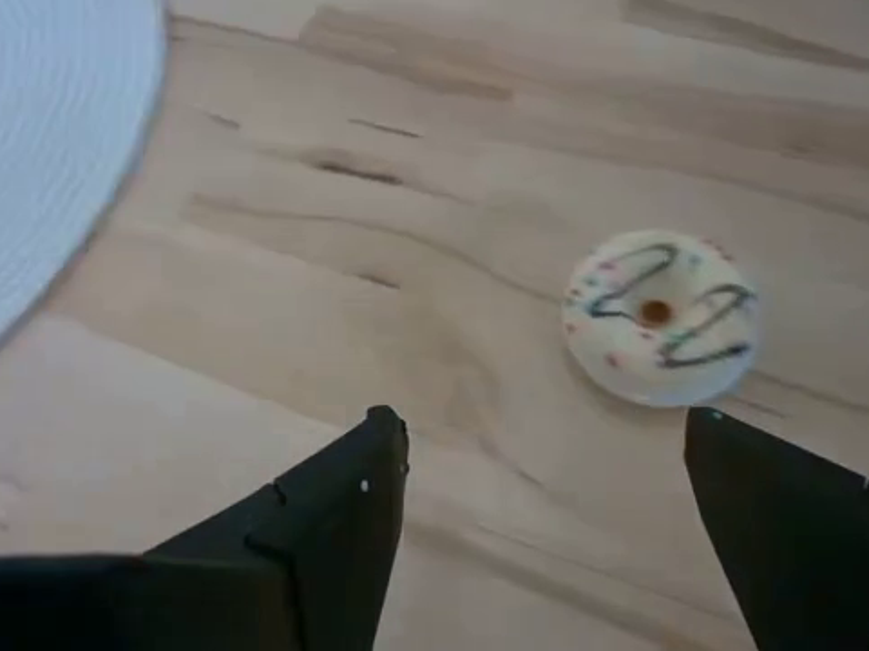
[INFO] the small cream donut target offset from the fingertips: right: 2.9 centimetres; up: 0.4 centimetres; forward: 3.6 centimetres
